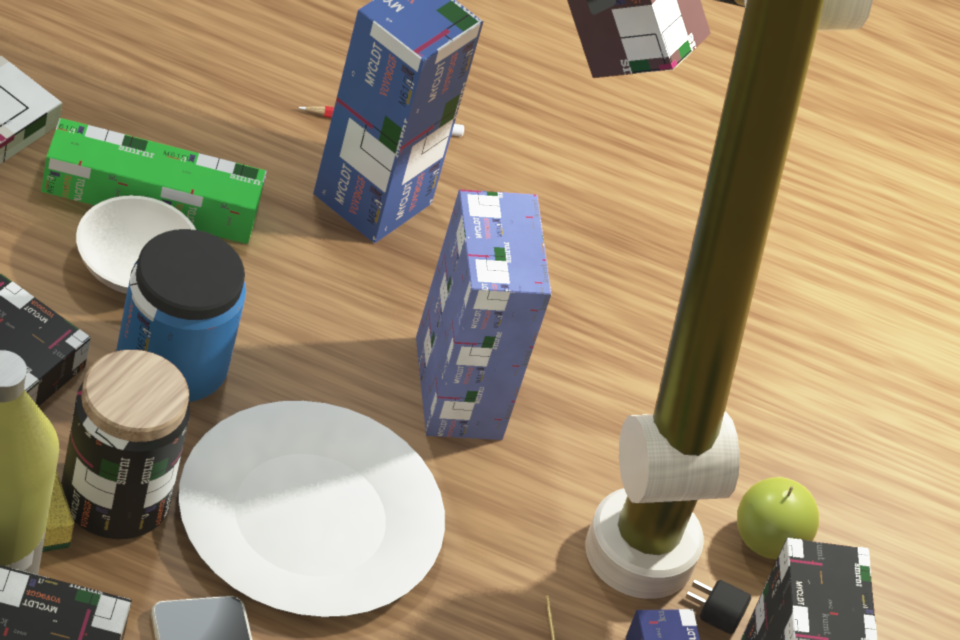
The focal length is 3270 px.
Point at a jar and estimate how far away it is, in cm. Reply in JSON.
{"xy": [186, 306], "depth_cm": 240.6}
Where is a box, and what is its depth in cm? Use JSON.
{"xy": [155, 175], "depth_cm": 258.0}
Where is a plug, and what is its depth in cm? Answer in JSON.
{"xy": [721, 605], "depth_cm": 243.8}
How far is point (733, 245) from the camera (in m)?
2.253
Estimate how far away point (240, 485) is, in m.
2.446
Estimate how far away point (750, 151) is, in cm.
220.9
